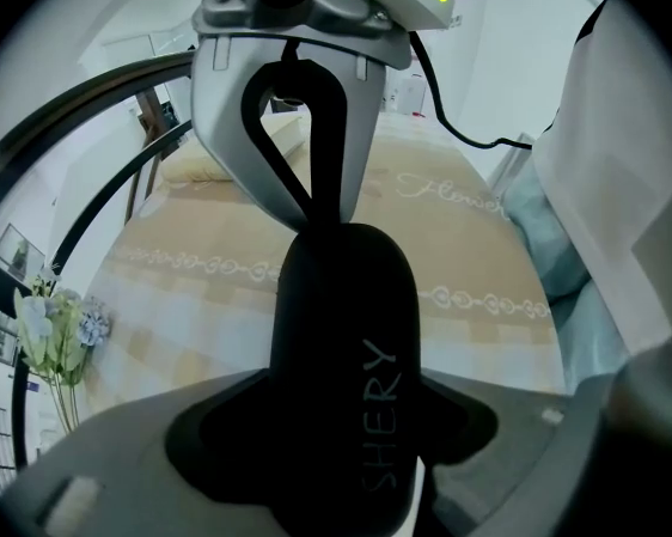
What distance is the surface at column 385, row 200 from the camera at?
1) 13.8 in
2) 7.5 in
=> 2
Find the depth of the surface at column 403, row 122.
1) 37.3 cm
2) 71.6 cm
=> 1
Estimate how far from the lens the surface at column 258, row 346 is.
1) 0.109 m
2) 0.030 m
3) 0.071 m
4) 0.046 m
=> 1
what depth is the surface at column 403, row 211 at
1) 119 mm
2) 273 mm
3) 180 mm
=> 3
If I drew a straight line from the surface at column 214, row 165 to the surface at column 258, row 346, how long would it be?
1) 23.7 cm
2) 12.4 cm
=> 1
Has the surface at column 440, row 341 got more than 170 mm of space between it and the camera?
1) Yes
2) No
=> 2
